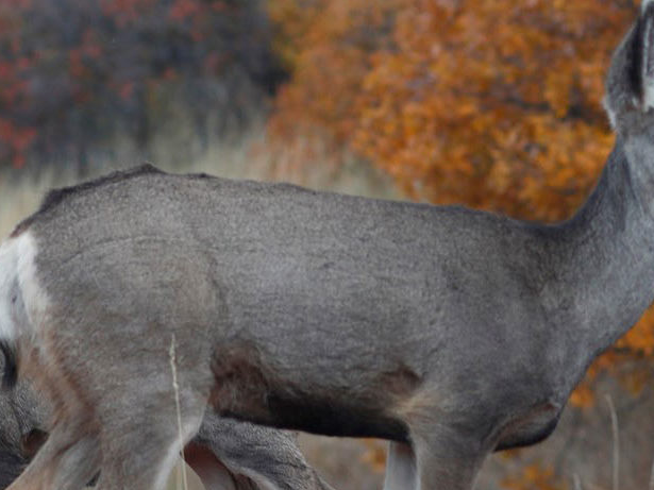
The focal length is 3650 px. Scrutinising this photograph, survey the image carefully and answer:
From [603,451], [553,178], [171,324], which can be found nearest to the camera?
[171,324]

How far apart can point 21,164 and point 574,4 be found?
24292mm

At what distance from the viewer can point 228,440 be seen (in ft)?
39.3

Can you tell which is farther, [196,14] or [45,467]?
[196,14]

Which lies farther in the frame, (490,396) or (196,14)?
(196,14)

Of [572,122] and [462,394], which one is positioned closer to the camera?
[462,394]

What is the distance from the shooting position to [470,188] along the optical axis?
78.9 feet

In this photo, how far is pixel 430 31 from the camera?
83.3 ft

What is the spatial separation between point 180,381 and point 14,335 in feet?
2.12

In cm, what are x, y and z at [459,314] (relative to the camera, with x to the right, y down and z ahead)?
(37, 19, 1011)

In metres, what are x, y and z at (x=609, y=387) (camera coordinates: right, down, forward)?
(2.12, 1.07, 27.39)

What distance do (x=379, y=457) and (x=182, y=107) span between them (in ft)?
65.9

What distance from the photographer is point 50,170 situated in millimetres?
44562

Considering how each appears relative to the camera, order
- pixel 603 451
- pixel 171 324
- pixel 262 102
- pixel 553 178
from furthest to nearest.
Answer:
pixel 262 102 > pixel 603 451 > pixel 553 178 > pixel 171 324

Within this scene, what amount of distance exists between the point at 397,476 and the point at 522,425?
828 millimetres

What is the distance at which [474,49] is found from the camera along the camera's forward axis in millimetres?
23301

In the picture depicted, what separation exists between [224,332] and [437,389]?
2.10ft

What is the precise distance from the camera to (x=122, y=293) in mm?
9792

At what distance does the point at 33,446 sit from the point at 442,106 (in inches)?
440

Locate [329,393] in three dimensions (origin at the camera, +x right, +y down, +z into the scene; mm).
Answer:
(6, 403, 9900)

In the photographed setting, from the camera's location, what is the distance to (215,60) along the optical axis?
150 ft

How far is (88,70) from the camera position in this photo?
46079 millimetres

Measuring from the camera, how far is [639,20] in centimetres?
1039
